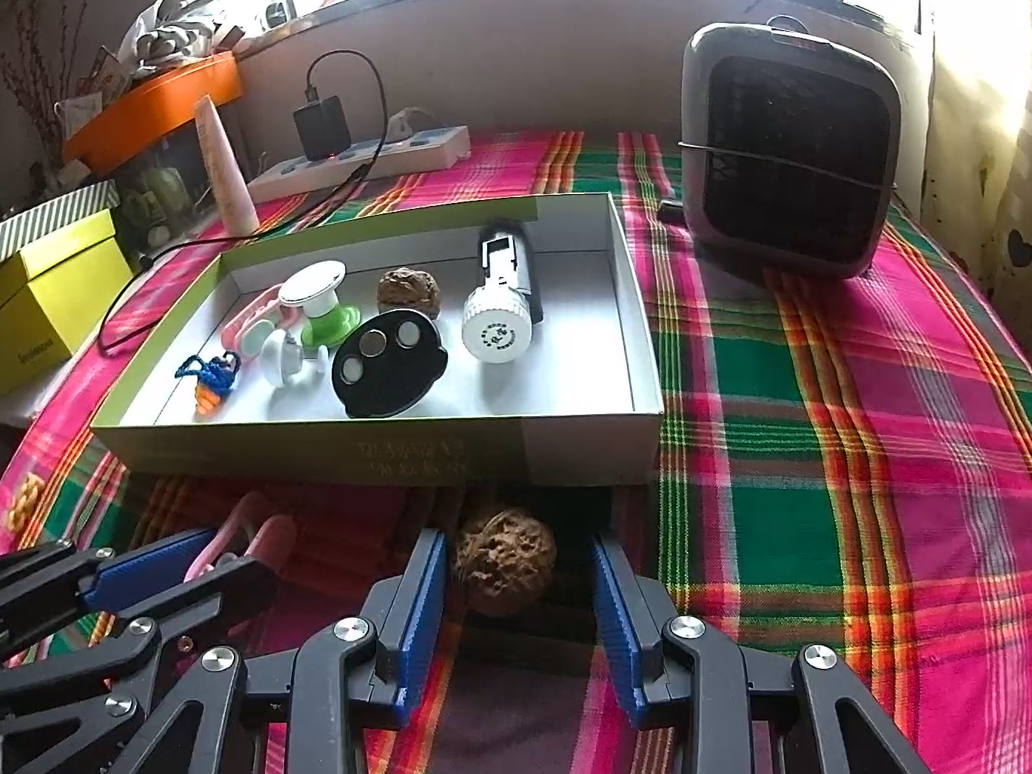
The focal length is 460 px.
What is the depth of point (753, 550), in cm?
12.1
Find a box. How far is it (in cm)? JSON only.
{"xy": [574, 440], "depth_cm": 12.4}
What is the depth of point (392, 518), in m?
0.14
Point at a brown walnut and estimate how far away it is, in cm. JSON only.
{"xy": [503, 559], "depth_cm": 10.7}
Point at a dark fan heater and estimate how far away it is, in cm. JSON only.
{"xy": [790, 152], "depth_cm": 15.8}
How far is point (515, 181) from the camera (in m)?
0.32
